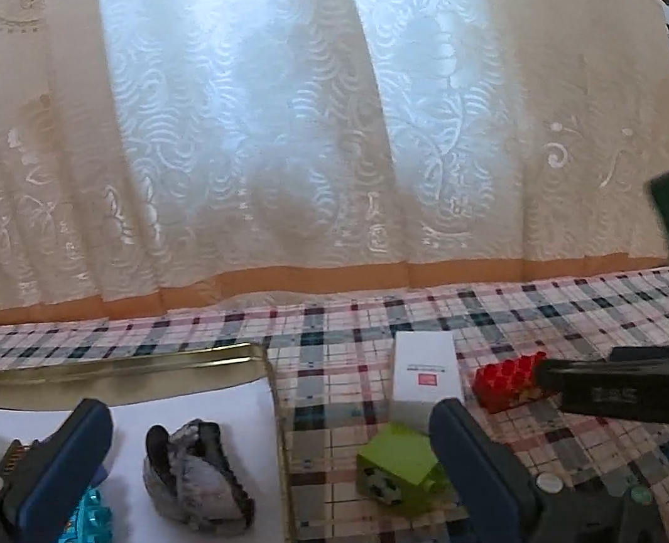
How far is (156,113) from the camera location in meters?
0.332

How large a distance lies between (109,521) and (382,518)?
0.479 ft

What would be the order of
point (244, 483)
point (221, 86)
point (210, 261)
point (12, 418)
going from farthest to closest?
point (210, 261) → point (221, 86) → point (12, 418) → point (244, 483)

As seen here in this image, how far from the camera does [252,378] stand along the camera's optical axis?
10.07 inches

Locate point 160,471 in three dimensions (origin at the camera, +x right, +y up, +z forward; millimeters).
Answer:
(-82, -98, 155)

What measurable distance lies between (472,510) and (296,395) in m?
0.213

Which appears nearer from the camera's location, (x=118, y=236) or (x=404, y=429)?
(x=404, y=429)

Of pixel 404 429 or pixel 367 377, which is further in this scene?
pixel 367 377

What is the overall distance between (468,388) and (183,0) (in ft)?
1.519

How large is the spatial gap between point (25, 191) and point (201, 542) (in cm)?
43.9

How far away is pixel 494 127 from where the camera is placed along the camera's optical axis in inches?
14.20

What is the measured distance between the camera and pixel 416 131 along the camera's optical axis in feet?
1.217

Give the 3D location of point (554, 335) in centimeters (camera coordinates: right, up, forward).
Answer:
(21.3, -5.6, 32.1)

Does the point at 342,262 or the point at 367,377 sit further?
the point at 342,262

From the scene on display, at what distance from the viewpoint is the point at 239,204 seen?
0.407 metres

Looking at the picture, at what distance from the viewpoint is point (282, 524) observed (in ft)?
0.487

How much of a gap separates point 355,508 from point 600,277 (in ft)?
1.450

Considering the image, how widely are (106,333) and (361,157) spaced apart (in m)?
0.341

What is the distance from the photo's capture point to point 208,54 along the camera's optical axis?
1.171ft

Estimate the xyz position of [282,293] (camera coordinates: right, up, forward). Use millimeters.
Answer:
(-59, -25, 432)

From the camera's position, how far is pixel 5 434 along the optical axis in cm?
19.6

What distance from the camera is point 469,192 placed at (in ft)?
1.290

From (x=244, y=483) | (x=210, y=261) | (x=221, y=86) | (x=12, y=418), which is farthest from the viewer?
(x=210, y=261)
